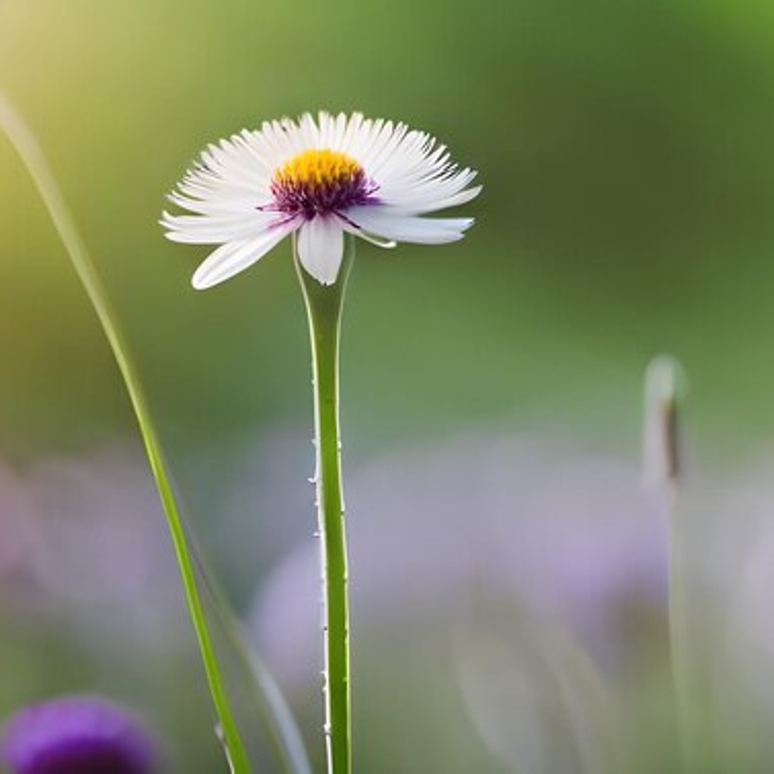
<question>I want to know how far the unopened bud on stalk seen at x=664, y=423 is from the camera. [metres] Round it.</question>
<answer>0.31 m</answer>
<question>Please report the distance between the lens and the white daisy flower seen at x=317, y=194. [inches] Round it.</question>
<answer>11 in</answer>
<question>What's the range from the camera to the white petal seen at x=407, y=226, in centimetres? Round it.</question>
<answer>27 cm</answer>
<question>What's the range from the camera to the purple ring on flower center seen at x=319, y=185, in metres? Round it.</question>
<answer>0.28 m</answer>
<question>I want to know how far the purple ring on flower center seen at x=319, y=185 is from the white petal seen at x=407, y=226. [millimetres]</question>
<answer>14 mm</answer>
